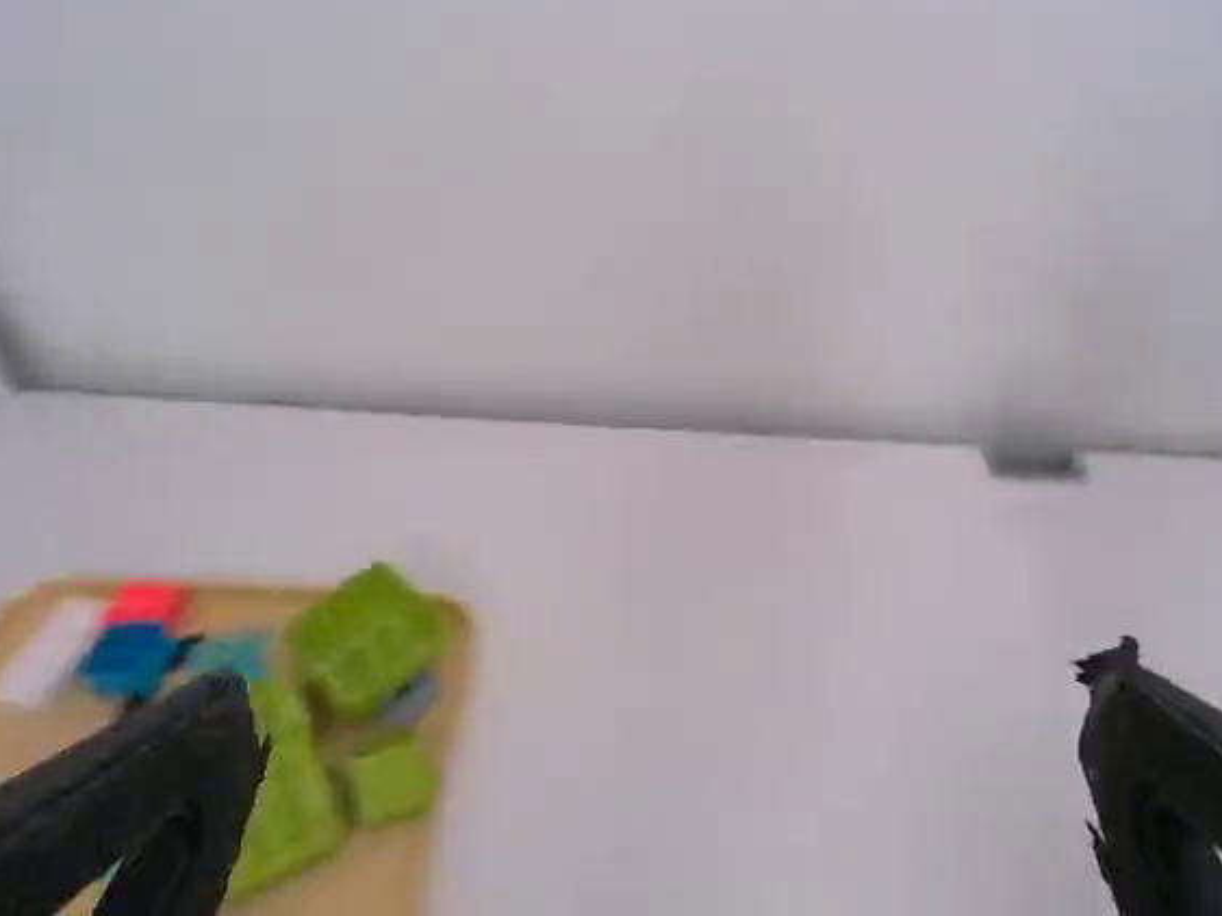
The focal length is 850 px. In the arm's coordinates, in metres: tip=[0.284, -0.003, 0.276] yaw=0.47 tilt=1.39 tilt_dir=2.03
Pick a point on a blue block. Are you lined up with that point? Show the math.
Blue block: at (129, 656)
Spot straight below the gripper: below the picture
Offset right in the picture ~ -0.271 m
Offset up in the picture ~ 0.214 m
Picture right, in the arm's axes = (cos(yaw), sin(yaw)) = (cos(0.47), sin(0.47)) = (0.892, 0.453)
Picture up, in the arm's axes = (-sin(yaw), cos(yaw)) = (-0.453, 0.892)
Move = offset right * picture right + offset up * picture up = -0.271 * (0.892, 0.453) + 0.214 * (-0.453, 0.892) = (-0.339, 0.068) m
Target = tip + move = (0.284, -0.003) + (-0.339, 0.068) = (-0.055, 0.065) m
Distance to move = sqrt((-0.339)**2 + 0.068**2) = 0.346 m
Lined up (within 0.02 m)? 0.346 >= 0.02, so no
